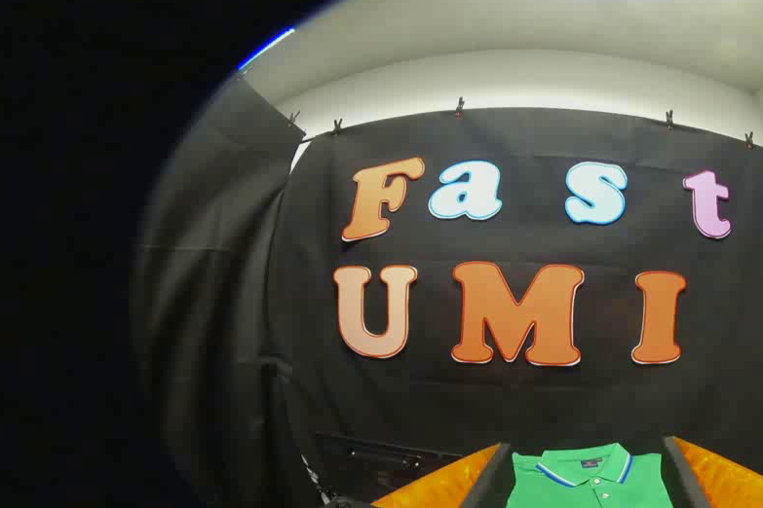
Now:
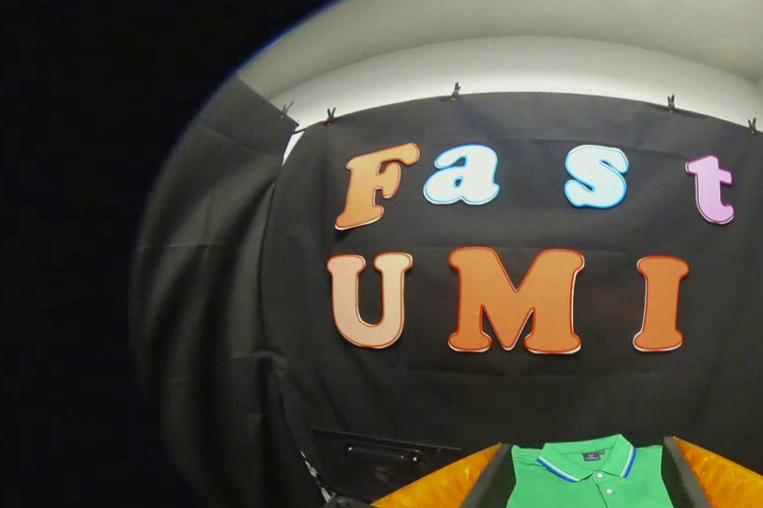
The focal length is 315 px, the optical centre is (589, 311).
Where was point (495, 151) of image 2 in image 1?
[498, 167]
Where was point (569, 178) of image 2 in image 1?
[570, 194]
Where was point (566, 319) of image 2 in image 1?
[566, 333]
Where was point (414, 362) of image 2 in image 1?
[417, 372]
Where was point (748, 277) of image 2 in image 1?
[745, 290]
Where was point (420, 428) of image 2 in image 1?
[422, 436]
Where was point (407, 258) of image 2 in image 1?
[412, 271]
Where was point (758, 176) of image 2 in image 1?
[755, 190]
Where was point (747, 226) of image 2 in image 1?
[744, 240]
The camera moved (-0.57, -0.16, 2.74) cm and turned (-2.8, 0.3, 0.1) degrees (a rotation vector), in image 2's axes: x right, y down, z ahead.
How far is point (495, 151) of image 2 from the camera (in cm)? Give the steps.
In image 1: (498, 167)
Lens distortion: too large to triangulate
Depth ≈ 85.4 cm
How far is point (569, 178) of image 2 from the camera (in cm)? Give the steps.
In image 1: (570, 194)
Lens distortion: too large to triangulate
Depth ≈ 90.6 cm
